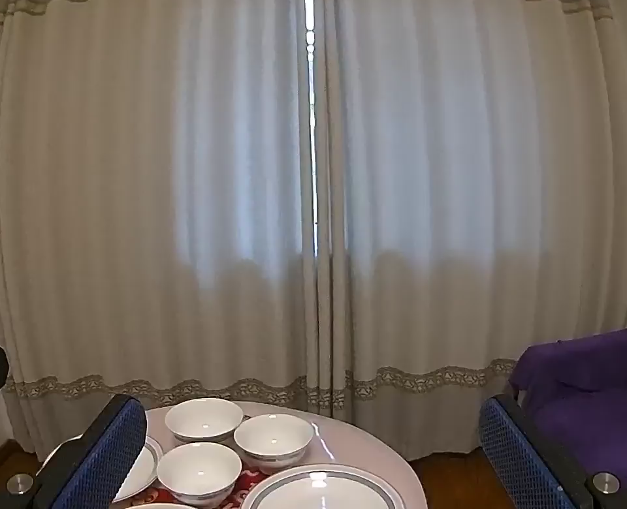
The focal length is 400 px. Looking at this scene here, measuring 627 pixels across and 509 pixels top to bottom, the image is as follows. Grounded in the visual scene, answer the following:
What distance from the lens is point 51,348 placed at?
1.311 metres

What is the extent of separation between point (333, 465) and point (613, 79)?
6.058 ft

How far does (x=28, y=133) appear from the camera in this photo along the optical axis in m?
1.211

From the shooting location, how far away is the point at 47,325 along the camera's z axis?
1.302 metres

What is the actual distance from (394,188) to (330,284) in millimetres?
378

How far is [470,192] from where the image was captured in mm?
1308

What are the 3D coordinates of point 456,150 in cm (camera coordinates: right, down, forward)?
(48.4, -36.1, 128.7)

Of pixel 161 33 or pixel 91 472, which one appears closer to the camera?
pixel 91 472

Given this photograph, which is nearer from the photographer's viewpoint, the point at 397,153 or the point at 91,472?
the point at 91,472

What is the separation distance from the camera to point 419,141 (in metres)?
1.285

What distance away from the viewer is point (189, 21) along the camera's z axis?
1218 mm

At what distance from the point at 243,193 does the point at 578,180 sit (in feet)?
4.205

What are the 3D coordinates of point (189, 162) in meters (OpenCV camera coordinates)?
(-0.407, -0.308, 1.272)

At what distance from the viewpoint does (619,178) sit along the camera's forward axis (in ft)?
4.343

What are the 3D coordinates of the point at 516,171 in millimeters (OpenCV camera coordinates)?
(735, -312, 1318)

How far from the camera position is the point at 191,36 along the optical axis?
48.21 inches

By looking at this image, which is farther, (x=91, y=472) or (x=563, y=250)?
(x=563, y=250)

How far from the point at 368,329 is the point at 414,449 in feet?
1.808

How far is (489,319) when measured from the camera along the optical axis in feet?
4.454

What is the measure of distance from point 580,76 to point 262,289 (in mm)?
1542

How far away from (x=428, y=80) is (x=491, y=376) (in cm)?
110.8
